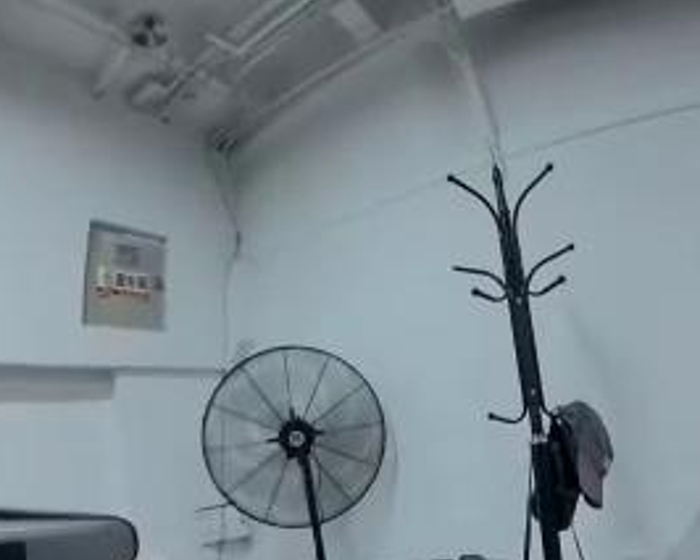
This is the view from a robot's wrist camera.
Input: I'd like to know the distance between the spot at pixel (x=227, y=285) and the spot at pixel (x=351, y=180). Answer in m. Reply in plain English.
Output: Estimated: 1.12 metres.
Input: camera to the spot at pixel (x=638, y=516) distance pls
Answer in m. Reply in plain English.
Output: Close to 1.08 metres.
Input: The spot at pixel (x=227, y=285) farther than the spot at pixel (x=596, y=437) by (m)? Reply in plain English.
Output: 1.94 metres, approximately.
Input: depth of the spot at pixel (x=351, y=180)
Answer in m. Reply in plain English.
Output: Roughly 2.35 metres.
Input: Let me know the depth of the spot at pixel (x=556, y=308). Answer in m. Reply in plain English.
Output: Around 1.49 metres.
